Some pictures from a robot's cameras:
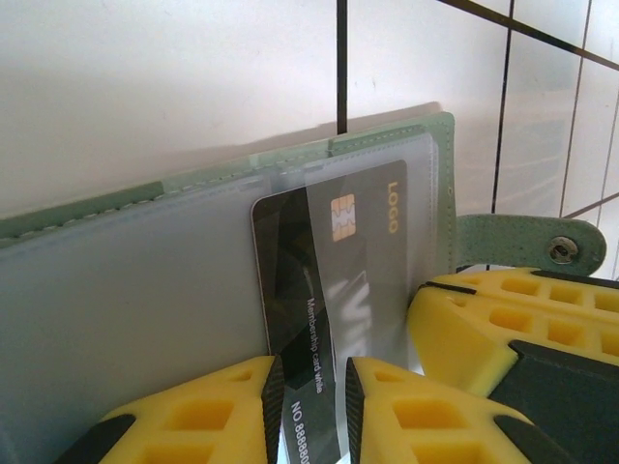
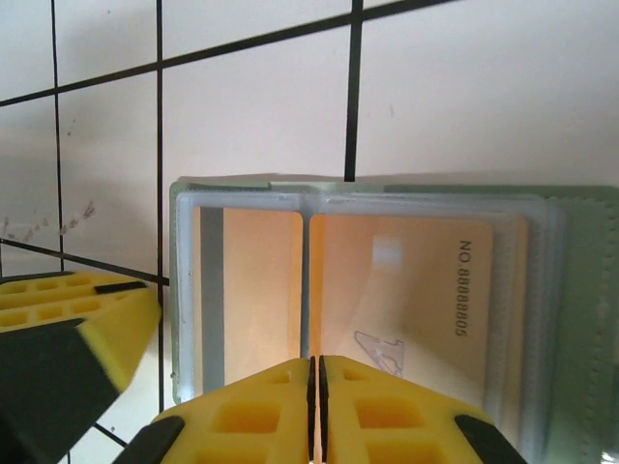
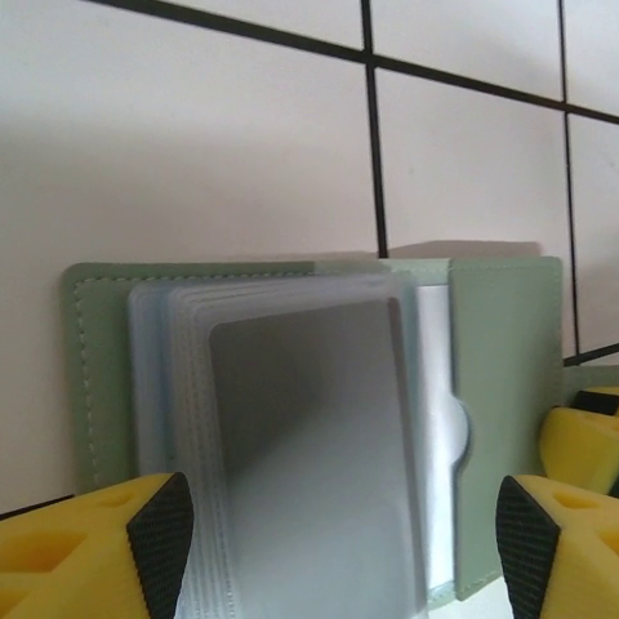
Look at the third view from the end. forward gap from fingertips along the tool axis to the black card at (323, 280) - 16mm
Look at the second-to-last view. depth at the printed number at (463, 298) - 101mm
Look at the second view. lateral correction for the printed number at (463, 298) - Right
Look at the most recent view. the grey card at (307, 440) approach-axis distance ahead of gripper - 25mm
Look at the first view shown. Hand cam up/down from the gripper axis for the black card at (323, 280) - Up
